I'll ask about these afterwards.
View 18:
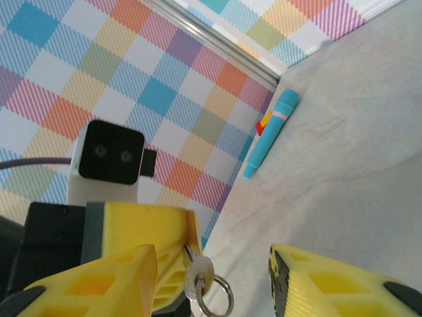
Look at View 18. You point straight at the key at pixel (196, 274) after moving 0.6 cm left and 0.7 cm down.
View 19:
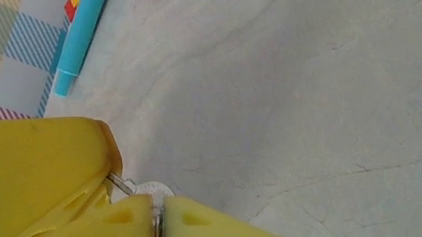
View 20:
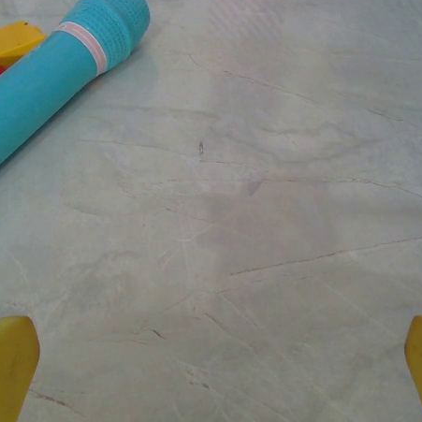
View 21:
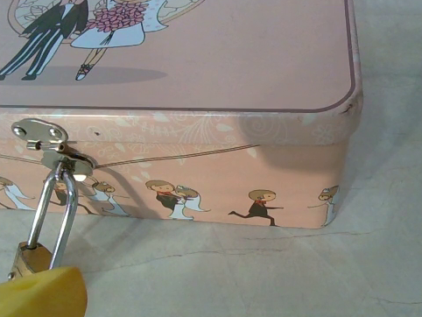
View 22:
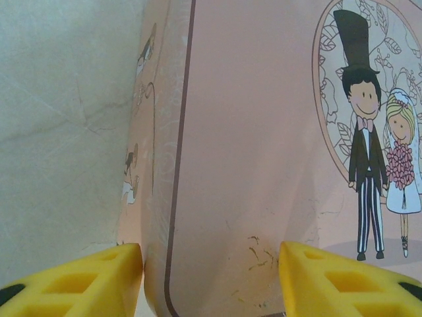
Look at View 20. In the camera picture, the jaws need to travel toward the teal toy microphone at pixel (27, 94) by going up.
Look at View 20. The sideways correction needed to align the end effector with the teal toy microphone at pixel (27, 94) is 10.5 cm left.
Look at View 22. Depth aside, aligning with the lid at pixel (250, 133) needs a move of 1.5 cm right and 4.0 cm up.
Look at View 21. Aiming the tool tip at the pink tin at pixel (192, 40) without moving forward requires 2.6 cm left and 5.1 cm up.
